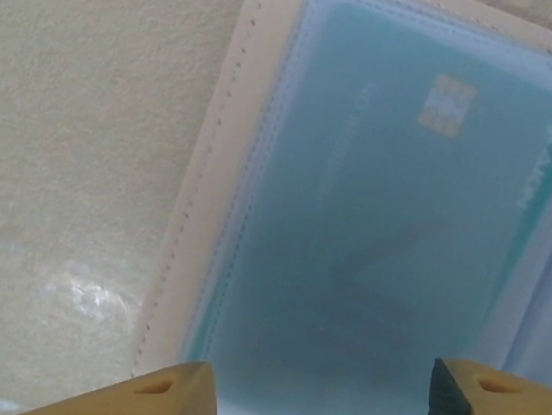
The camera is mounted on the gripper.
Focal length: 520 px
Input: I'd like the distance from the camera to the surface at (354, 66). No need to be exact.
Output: 11cm
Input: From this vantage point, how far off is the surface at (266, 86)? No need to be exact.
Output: 11cm
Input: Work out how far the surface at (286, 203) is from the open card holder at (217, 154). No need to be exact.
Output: 2cm
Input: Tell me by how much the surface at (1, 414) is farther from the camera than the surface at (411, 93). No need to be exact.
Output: 3cm
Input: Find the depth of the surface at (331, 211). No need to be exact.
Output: 11cm
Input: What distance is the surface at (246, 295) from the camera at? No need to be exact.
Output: 12cm
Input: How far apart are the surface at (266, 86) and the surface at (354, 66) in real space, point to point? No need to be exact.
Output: 2cm
